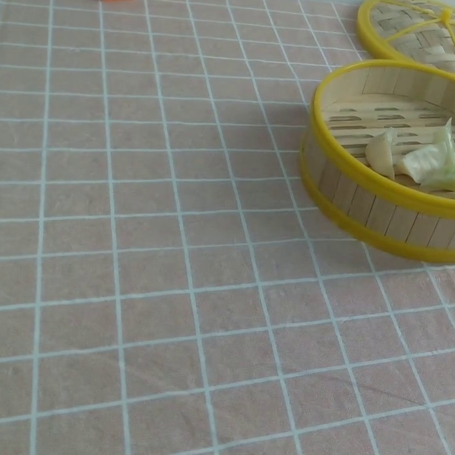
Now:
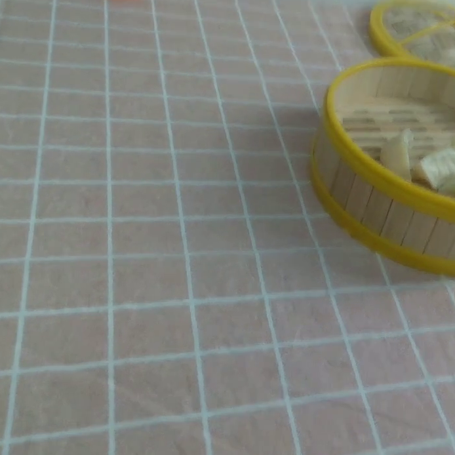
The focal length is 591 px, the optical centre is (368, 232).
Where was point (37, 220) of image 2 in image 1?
[46, 219]
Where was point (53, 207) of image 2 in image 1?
[59, 206]
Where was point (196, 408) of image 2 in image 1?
[199, 383]
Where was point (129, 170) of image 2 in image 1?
[130, 170]
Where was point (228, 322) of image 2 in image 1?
[225, 308]
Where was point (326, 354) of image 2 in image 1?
[315, 335]
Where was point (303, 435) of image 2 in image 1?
[295, 407]
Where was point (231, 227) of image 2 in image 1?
[226, 221]
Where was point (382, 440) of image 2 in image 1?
[366, 407]
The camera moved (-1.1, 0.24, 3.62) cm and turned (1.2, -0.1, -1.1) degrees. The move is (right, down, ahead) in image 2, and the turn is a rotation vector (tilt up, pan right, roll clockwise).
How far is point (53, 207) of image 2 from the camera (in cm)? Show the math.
Match in image 1: (59, 206)
Lens distortion: small
With the camera's turn undone = (59, 206) rotated by (-1.2, 0.1, 1.1) degrees = (61, 213)
Disparity in x = 61 - 53 = 8 px, too small to triangulate
Depth ≈ 42.2 cm
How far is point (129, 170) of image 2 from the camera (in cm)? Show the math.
Match in image 1: (130, 170)
Lens distortion: small
With the camera's turn undone = (130, 170) rotated by (-1.2, 0.1, 1.1) degrees = (133, 178)
Disparity in y = 178 - 170 = 8 px, too small to triangulate
Depth ≈ 47.6 cm
